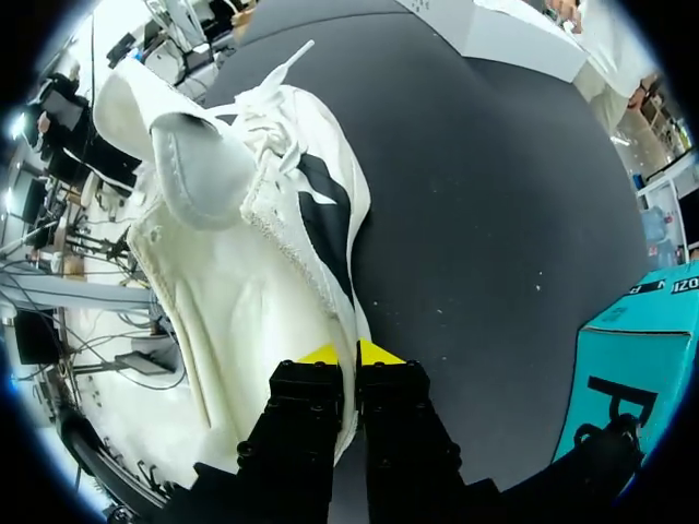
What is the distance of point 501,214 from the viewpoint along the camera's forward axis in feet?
0.569

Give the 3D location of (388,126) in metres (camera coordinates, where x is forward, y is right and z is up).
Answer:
(0.199, 0.036, 0.129)

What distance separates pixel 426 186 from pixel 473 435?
23.7 cm

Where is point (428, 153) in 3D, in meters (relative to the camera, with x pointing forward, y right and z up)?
(0.190, 0.071, 0.096)

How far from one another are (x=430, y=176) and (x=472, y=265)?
0.278ft

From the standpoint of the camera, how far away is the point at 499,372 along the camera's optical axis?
15.3cm

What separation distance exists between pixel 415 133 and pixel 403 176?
0.052 metres

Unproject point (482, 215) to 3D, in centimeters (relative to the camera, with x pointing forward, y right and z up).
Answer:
(17.6, 11.4, 3.7)

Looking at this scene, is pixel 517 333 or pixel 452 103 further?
pixel 452 103

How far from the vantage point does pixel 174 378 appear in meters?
0.605

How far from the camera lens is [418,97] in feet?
0.662

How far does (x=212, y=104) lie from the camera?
24.2 cm

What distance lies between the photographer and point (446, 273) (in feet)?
0.566

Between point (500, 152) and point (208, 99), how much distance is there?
1.341ft

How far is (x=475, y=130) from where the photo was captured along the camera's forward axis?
0.189 meters

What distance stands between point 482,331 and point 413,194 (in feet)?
0.422

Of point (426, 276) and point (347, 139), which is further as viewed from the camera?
point (347, 139)

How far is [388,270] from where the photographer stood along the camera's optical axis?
17.8cm

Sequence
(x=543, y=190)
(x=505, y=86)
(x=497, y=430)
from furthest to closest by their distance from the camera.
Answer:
(x=505, y=86) → (x=543, y=190) → (x=497, y=430)

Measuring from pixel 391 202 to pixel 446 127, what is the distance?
106 millimetres

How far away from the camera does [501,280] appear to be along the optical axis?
6.53 inches

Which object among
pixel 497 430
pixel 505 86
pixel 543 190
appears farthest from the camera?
pixel 505 86
